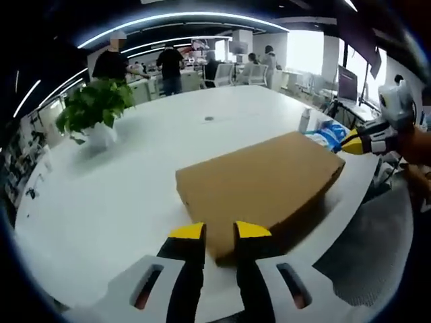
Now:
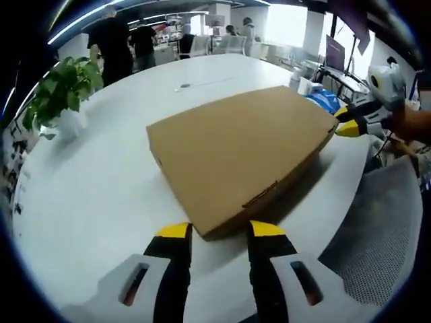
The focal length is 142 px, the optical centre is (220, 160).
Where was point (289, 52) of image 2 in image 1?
[308, 80]
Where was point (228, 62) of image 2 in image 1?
[249, 96]
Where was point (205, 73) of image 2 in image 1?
[227, 106]
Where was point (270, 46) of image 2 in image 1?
[290, 74]
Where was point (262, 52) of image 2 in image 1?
[283, 81]
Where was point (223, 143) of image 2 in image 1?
[234, 177]
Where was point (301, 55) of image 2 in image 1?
[319, 83]
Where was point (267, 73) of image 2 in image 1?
[284, 107]
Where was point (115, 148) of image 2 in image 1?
[146, 167]
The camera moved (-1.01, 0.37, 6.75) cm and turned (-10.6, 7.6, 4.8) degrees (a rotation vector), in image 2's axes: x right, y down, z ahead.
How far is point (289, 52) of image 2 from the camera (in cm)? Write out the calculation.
In image 1: (308, 80)
Lens distortion: too large to triangulate
Estimated depth ~ 299.6 cm
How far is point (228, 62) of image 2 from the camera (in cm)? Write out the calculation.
In image 1: (249, 96)
Lens distortion: too large to triangulate
Estimated depth ~ 72.4 cm
